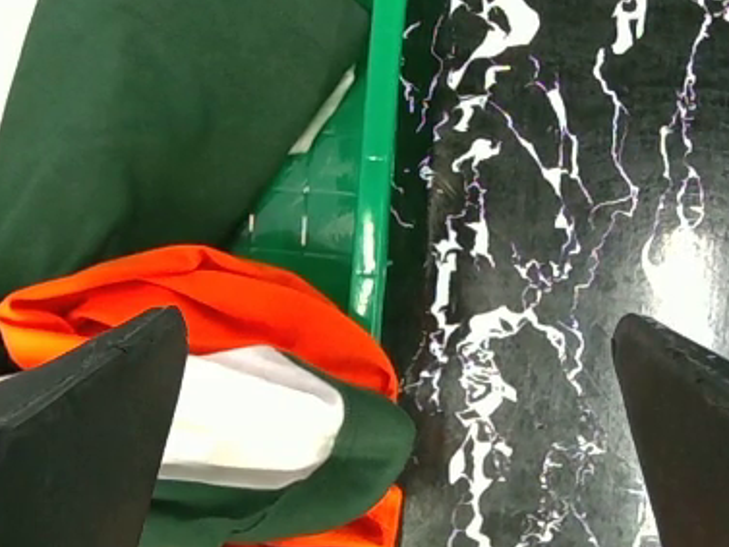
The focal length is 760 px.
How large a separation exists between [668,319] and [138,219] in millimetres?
235

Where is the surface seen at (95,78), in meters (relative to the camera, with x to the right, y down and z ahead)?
(-0.110, -0.080, 0.311)

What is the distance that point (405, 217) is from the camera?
1.124 feet

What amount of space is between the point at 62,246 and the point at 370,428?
15.8 cm

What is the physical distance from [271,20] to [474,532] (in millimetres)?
244

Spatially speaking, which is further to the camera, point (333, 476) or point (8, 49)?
point (8, 49)

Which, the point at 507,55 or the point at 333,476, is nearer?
the point at 333,476

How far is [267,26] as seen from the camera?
30.8 cm

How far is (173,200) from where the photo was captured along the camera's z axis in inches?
13.09

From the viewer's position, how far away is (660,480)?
124mm

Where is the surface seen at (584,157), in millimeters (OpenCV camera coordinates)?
(97, -51, 325)

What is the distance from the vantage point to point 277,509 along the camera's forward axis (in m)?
0.246

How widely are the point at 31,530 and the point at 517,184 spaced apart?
27.0cm

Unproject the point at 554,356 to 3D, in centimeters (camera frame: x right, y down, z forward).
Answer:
(8.5, 3.7, 33.6)

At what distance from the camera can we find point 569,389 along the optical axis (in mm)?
336

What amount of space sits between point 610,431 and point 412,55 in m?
0.191

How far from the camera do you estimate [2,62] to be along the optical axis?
1.039ft

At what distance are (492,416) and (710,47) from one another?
0.189 meters

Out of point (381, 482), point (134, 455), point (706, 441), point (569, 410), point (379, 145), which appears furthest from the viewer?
point (569, 410)

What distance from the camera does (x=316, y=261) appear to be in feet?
1.143

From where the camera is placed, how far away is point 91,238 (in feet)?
1.049

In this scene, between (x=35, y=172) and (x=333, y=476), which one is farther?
(x=35, y=172)

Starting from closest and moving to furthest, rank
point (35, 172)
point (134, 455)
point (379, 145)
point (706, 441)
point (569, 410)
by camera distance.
point (706, 441)
point (134, 455)
point (379, 145)
point (35, 172)
point (569, 410)
